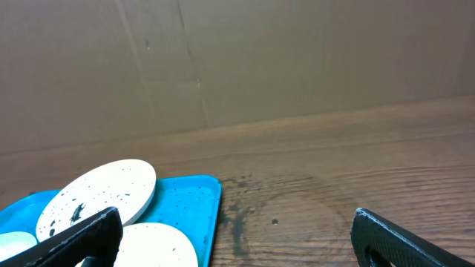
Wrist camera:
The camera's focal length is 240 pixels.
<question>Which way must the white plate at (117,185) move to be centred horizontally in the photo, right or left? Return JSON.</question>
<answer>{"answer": "right"}</answer>
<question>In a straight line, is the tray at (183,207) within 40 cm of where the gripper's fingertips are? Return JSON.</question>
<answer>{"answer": true}</answer>
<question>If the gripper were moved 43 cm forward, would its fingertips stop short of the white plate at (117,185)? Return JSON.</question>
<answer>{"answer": false}</answer>
